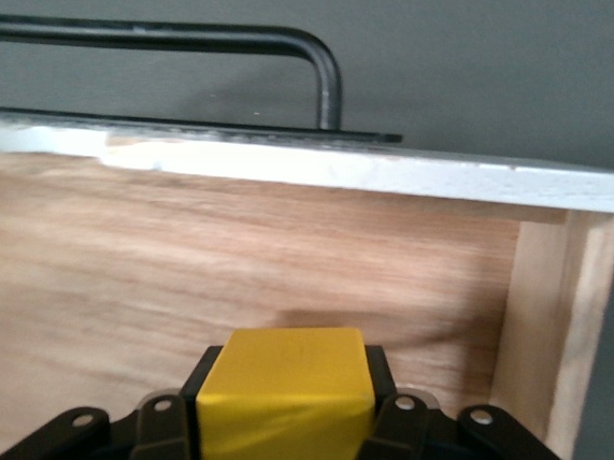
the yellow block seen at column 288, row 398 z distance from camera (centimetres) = 10.9
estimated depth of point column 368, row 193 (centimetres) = 14.1
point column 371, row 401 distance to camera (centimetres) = 10.9
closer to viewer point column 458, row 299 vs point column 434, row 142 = point column 458, row 299
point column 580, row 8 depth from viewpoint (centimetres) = 22.6
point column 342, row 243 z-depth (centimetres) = 16.4
